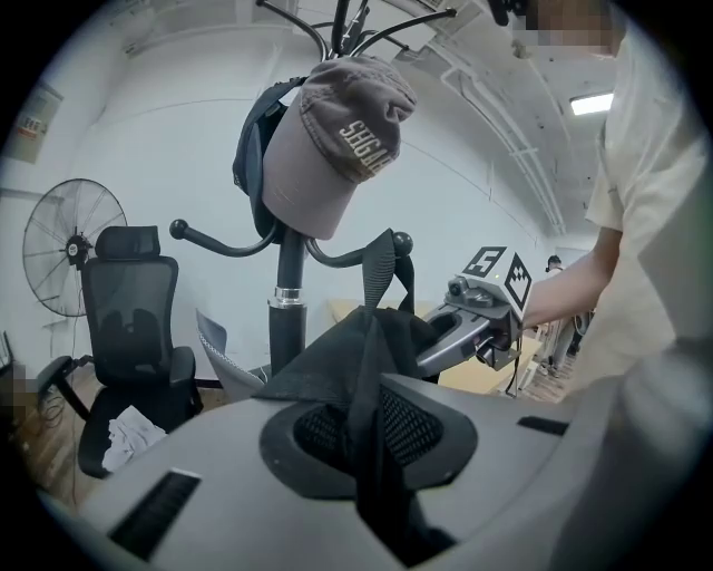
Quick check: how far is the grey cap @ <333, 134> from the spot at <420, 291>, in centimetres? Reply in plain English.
The distance separating the grey cap @ <333, 134> and the spot at <420, 291> is roughly 153.4cm.
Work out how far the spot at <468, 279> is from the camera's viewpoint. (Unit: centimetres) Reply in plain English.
Measured from the camera, the spot at <468, 279> is 20.2cm away.
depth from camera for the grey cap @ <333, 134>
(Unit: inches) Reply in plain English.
Seen from the camera, the grey cap @ <333, 134> lies at a depth of 4.8in.
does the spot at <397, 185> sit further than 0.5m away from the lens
Yes.
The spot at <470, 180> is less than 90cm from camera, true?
No.
